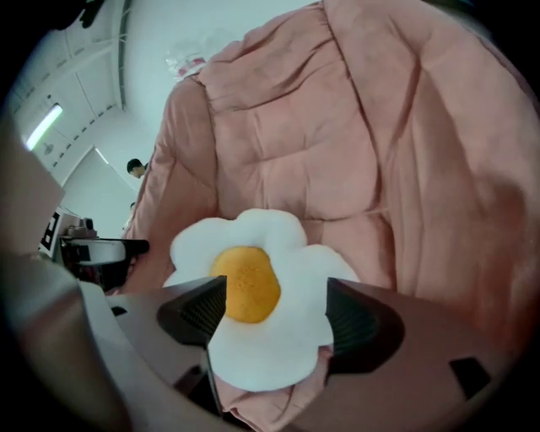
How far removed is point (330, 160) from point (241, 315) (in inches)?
11.00

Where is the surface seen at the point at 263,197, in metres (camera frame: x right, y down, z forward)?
(-0.021, -0.045, 0.278)

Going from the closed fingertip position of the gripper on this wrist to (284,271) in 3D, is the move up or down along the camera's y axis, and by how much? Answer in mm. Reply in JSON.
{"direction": "down", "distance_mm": 24}

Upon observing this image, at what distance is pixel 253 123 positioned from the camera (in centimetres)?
25.6

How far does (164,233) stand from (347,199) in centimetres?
36.7

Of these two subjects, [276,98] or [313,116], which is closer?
[313,116]

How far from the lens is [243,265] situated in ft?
0.62

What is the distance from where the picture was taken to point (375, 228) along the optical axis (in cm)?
14.6

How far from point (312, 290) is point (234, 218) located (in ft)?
0.78

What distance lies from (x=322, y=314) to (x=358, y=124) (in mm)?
275

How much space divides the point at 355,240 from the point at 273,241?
0.12 meters

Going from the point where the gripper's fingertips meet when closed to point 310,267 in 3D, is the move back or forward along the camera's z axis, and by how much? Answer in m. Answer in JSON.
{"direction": "forward", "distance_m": 0.051}

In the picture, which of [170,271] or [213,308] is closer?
[213,308]

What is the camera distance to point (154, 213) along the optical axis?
0.22m

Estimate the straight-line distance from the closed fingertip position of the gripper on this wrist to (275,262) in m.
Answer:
0.08

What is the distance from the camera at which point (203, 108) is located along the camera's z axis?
0.26 m

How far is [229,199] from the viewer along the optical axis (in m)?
0.30

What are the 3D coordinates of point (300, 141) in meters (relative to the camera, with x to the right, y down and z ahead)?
(0.054, -0.151, 0.229)

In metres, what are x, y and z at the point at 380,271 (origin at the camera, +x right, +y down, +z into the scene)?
(0.127, 0.064, 0.118)

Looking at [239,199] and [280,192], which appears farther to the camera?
[239,199]

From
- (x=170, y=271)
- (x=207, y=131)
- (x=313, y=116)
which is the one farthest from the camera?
(x=207, y=131)

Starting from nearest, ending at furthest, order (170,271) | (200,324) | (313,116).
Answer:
(200,324) → (313,116) → (170,271)

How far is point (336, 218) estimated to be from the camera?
0.21 m

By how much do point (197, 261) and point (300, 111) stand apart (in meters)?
0.34

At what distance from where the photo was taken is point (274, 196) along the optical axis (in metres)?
0.27

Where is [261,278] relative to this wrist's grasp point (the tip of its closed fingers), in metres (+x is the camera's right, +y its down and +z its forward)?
(-0.010, 0.037, 0.068)

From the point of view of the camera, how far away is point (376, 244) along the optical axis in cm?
13.4
